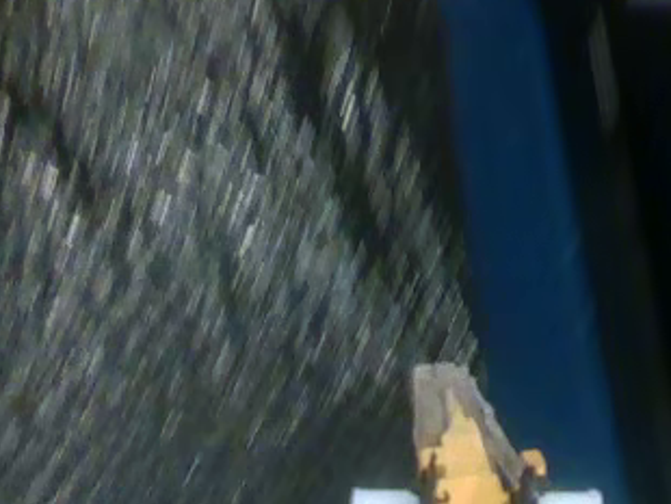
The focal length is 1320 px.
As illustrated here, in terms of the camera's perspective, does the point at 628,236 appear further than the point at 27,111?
Yes

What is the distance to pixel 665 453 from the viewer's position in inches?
21.87

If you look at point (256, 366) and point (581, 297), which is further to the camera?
point (581, 297)

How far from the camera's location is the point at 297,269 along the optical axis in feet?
1.62

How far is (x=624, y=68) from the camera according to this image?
56.4cm

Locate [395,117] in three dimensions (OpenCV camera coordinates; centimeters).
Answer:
(2.3, -5.3, 51.9)

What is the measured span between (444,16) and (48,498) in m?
0.24

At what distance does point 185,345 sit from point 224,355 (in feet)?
0.05

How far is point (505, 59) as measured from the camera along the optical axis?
57.4 cm

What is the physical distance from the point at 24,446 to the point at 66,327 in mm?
41

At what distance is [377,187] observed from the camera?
511 mm

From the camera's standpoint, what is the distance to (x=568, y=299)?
56.2 cm

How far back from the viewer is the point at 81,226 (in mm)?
469

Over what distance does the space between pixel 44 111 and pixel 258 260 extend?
9.0cm

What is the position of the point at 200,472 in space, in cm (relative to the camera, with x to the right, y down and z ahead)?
(-4.7, 7.7, 46.9)

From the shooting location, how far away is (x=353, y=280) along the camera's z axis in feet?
1.65

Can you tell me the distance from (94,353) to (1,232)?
51 mm

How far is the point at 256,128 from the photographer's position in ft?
1.63

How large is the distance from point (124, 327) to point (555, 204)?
20.0cm

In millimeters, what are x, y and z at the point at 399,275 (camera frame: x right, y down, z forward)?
(24, 9, 509)

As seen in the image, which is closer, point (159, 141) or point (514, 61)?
point (159, 141)
